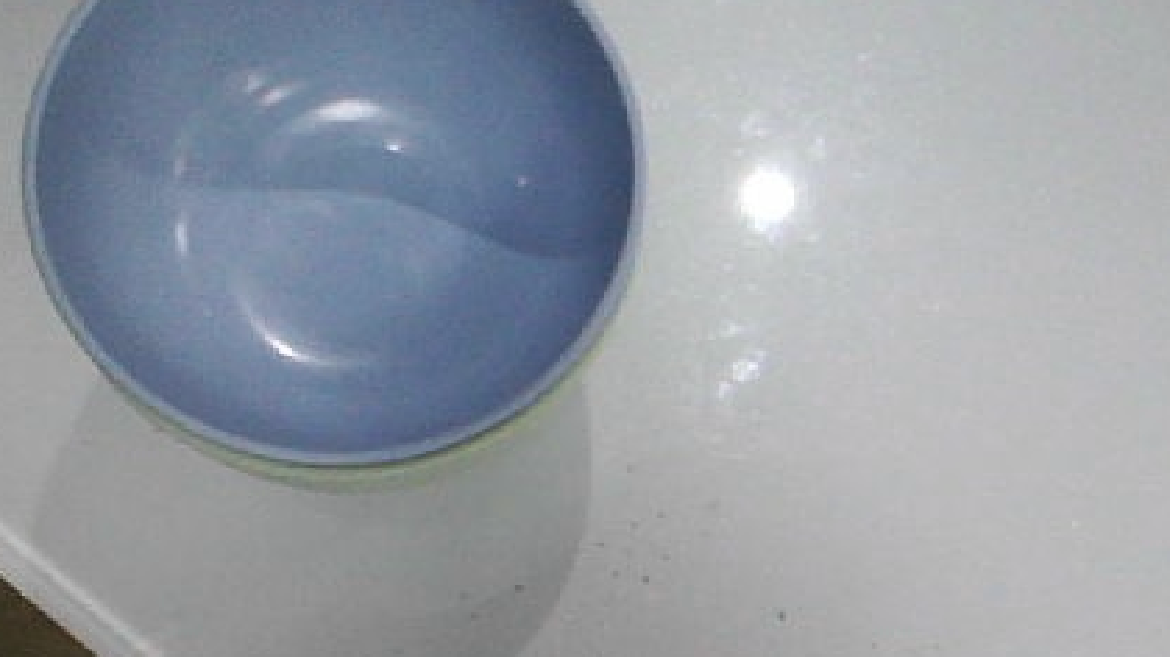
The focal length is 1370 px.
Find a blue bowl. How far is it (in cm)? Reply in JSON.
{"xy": [332, 173], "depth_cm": 35.9}
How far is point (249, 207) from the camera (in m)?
0.352
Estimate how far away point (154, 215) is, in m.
0.336
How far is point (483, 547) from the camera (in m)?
0.348
